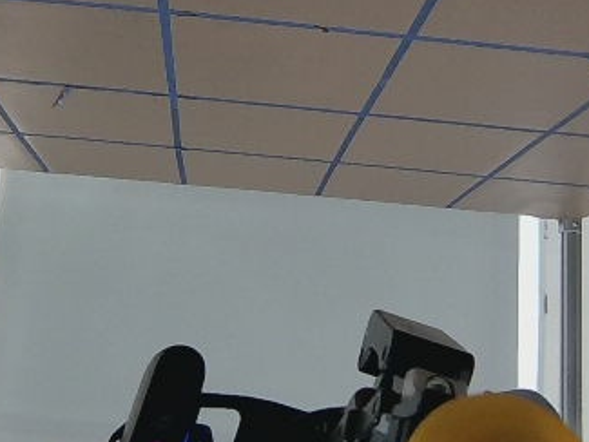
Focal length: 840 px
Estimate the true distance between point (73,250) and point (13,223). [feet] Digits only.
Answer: 0.7
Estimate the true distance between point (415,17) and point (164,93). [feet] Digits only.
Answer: 1.2
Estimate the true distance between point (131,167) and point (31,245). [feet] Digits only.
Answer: 4.2
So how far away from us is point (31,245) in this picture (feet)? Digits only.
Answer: 8.3
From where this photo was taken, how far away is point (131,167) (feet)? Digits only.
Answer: 4.6
